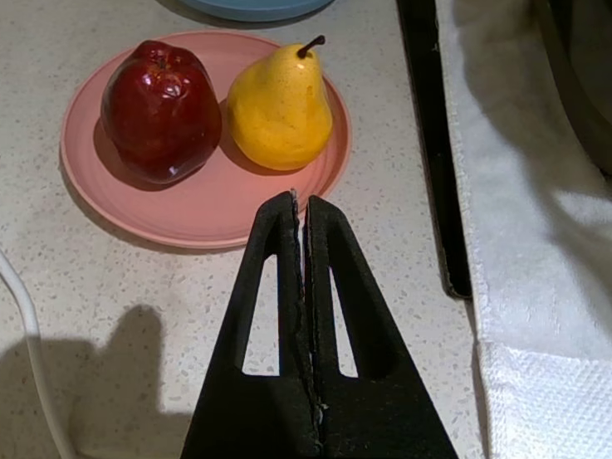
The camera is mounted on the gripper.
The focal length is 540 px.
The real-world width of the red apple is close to 6.4 cm.
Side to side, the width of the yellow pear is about 6.2 cm.
